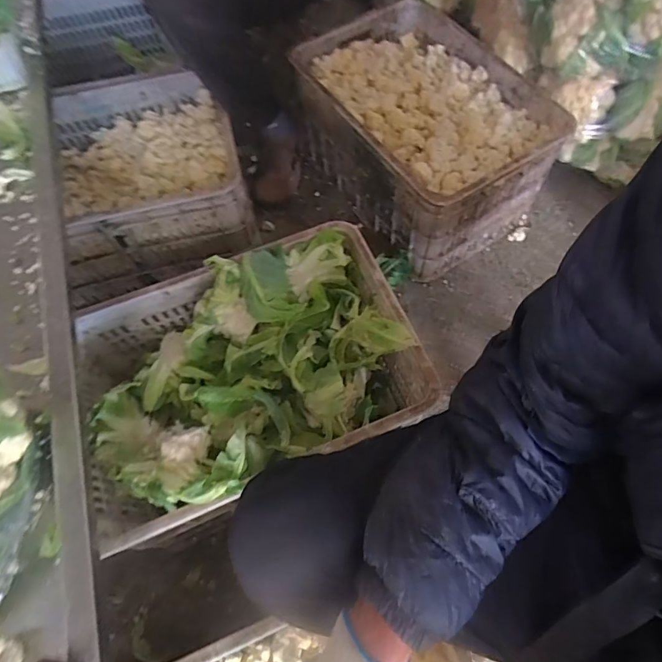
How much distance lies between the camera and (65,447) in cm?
47.0

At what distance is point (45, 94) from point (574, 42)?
933 millimetres

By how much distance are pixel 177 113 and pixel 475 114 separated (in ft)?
2.18

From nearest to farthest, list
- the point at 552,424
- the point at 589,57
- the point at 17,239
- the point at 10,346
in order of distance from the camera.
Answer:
the point at 552,424 < the point at 10,346 < the point at 17,239 < the point at 589,57

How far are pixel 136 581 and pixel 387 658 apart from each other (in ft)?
2.25

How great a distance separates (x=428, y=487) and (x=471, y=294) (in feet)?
2.43

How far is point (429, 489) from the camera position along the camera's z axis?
32.7cm

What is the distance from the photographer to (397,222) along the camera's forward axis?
3.213 feet

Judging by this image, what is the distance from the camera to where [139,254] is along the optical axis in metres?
0.96

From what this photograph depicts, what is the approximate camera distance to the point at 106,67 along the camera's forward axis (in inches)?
52.65

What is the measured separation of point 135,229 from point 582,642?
91.9 centimetres

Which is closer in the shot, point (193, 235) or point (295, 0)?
point (193, 235)

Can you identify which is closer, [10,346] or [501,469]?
[501,469]

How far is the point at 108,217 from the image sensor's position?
2.735 ft

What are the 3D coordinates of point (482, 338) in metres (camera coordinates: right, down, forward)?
(0.343, 0.017, 0.979)

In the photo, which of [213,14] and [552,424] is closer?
[552,424]

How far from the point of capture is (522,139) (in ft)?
3.01

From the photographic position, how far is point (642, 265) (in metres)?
0.23

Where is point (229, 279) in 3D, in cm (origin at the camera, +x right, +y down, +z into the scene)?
(-16.3, -8.4, 73.7)

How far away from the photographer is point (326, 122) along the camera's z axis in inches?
39.10

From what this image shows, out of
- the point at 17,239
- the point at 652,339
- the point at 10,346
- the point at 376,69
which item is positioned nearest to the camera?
the point at 652,339

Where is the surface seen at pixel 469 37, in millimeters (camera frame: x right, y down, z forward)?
(320, -672, 1006)

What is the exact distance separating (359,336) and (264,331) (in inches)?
6.02
